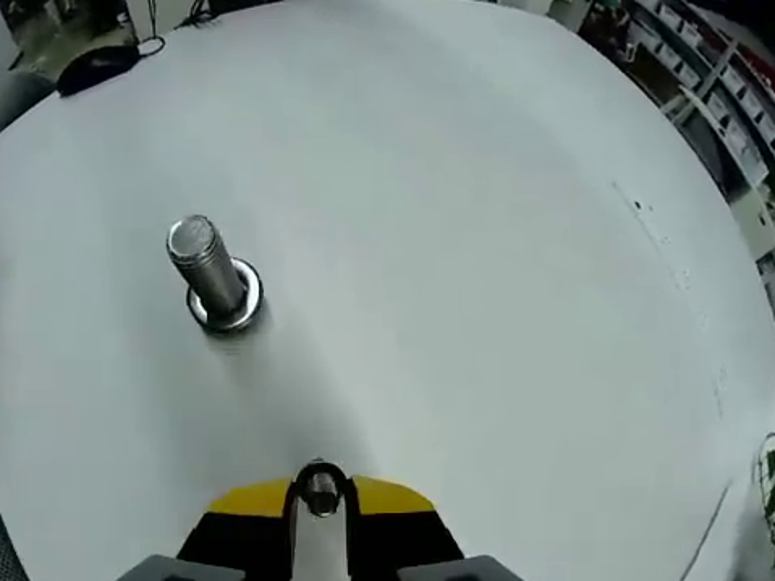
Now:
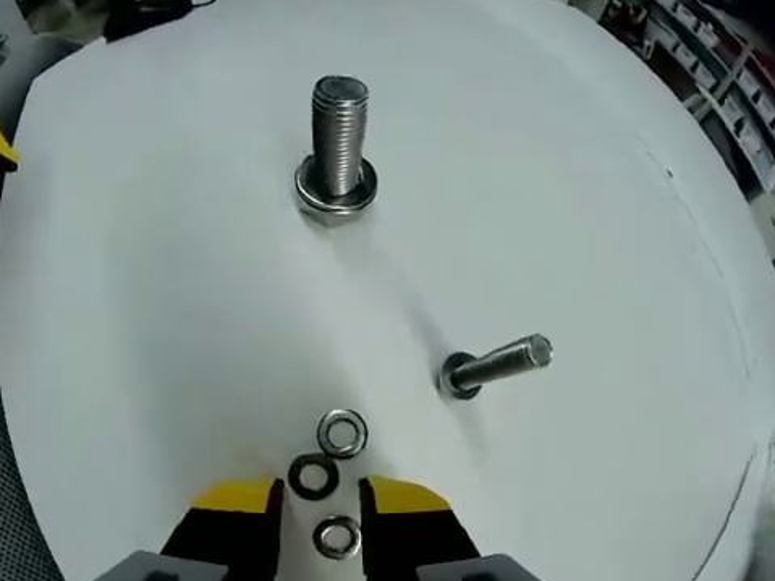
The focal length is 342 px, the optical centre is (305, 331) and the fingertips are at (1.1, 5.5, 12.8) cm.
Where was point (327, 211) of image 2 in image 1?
[216, 329]
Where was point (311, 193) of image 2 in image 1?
[201, 312]
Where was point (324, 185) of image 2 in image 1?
[211, 305]
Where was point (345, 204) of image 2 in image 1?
[231, 321]
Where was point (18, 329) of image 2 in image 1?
out of view
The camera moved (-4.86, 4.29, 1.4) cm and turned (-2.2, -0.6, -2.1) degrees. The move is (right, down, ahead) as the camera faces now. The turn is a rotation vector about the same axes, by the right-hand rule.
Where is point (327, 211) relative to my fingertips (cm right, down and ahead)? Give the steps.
Same point in image 1: (216, 329)
Lens distortion: small
With the camera's turn undone = (216, 329) rotated by (2.2, 0.6, 2.1) degrees = (220, 313)
Shift in x = 220 - 327 = -107 px
Pixels from centre = 220 - 305 = -85 px
Depth = (focal length * move right - pixels from centre * move ahead) / shift = (342 * (-4.86) - (-85) * 1.4) / (-107) = (-1662.12 - (-119)) / (-107) = -1543.12 / (-107) = 14.4 cm
Right of the camera: about 1.0 cm
Down from the camera: about -5.3 cm
From the fingertips = (right, down, depth) - fingertips = (1.0, -5.3, 14.4) - (1.1, 5.5, 12.8) = (-0.1, -10.8, 1.6) cm
Between the fingers? no
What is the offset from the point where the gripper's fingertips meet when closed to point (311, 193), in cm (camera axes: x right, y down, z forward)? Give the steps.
Same point in image 1: (201, 312)
Lens distortion: small
With the camera's turn undone = (201, 312) rotated by (2.2, 0.6, 2.1) degrees = (206, 295)
Shift in x = 206 - 311 = -105 px
Pixels from centre = 206 - 305 = -99 px
Depth = (focal length * move right - pixels from centre * move ahead) / shift = (342 * (-4.86) - (-99) * 1.4) / (-105) = (-1662.12 - (-138.6)) / (-105) = -1523.52 / (-105) = 14.5 cm
Right of the camera: about 0.3 cm
Down from the camera: about -6.2 cm
From the fingertips = (right, down, depth) - fingertips = (0.3, -6.2, 14.5) - (1.1, 5.5, 12.8) = (-0.8, -11.7, 1.7) cm
Between the fingers? no
